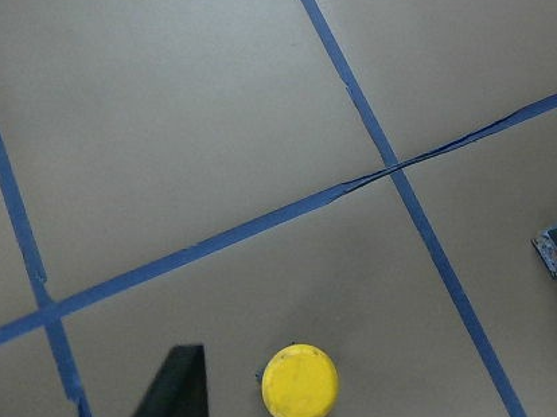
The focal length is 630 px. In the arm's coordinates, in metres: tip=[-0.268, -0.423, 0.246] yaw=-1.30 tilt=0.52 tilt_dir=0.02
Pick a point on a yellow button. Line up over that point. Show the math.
Yellow button: at (302, 378)
Where the gripper would land: (325, 373)
Gap right in the picture ≈ -0.011 m
Gap up in the picture ≈ -0.002 m
Picture right, in the arm's axes = (cos(yaw), sin(yaw)) = (cos(-1.30), sin(-1.30)) = (0.267, -0.964)
Picture up, in the arm's axes = (-sin(yaw), cos(yaw)) = (0.964, 0.267)
Move = gap right × picture right + gap up × picture up = -0.011 × (0.267, -0.964) + (-0.002) × (0.964, 0.267) = (-0.005, 0.010) m
Target = tip + move = (-0.268, -0.423) + (-0.005, 0.010) = (-0.273, -0.413) m
Distance to move = √((-0.005)² + 0.010²) = 0.011 m
Already lined up (within 0.02 m)? 0.011 < 0.02, so yes
